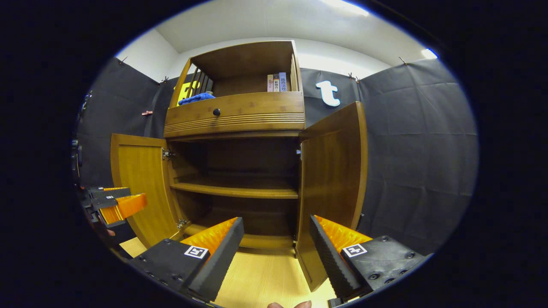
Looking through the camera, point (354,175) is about 149 millimeters away.
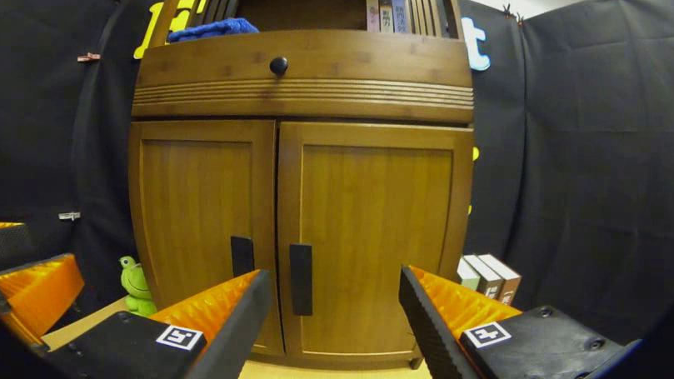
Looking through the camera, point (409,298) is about 131 millimeters away.
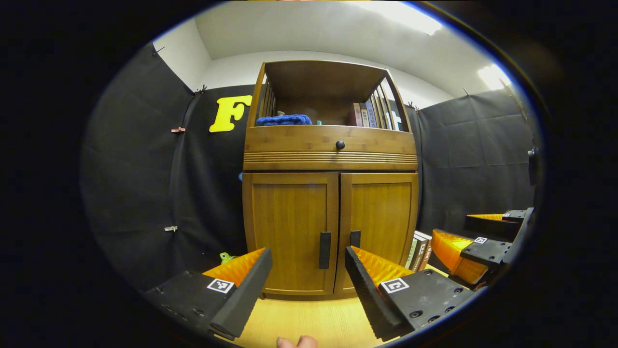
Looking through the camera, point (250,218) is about 394 millimeters away.
